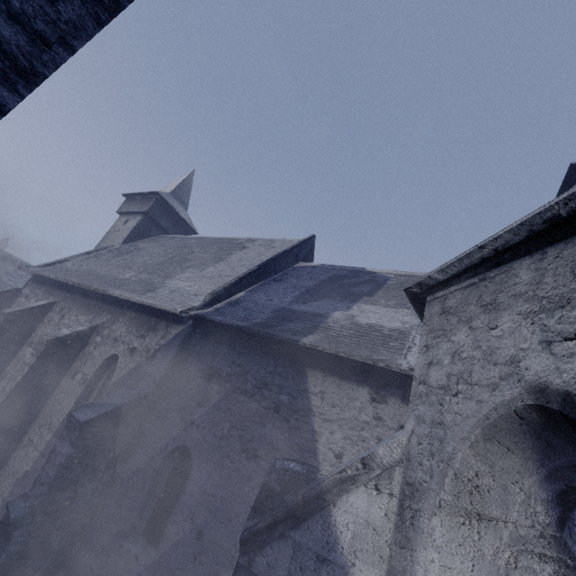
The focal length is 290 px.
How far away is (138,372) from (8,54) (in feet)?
25.9

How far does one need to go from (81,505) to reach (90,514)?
0.36m

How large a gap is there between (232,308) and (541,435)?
25.8 ft

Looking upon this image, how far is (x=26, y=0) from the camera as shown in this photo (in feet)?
6.73

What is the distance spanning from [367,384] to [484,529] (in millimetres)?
4029

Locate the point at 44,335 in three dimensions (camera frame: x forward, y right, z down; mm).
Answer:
(9602, -8116, 1575)

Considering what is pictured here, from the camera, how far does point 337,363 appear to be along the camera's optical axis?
6.32m

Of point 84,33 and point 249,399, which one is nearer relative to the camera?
point 84,33

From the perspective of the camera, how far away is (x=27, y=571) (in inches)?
233

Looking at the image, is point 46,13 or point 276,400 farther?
point 276,400

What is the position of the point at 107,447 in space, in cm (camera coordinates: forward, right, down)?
(698, -437, 387)

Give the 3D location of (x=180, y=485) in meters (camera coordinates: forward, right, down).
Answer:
(6.66, -2.49, 4.57)

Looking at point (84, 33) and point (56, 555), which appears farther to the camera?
point (56, 555)

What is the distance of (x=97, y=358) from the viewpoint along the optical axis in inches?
374

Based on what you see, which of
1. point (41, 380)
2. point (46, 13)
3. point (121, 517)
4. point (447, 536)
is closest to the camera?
point (447, 536)

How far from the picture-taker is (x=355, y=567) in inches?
87.0

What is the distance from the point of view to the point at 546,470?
68.3 inches

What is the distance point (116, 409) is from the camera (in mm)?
7035

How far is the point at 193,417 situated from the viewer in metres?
7.21

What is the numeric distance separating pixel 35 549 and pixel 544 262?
32.2ft

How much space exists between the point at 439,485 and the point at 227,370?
242 inches

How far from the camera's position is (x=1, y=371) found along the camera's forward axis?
1162 centimetres

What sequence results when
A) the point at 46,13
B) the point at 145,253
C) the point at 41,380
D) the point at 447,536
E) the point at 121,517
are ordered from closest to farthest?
1. the point at 447,536
2. the point at 46,13
3. the point at 121,517
4. the point at 41,380
5. the point at 145,253
